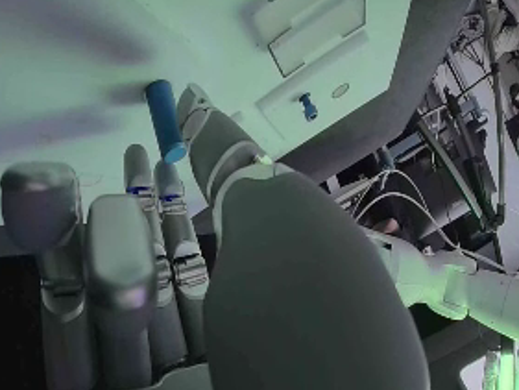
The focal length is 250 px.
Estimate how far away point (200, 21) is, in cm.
11.8
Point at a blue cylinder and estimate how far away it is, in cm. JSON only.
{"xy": [159, 95], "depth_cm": 13.4}
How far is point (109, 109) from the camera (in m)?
0.145
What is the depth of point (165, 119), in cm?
13.0
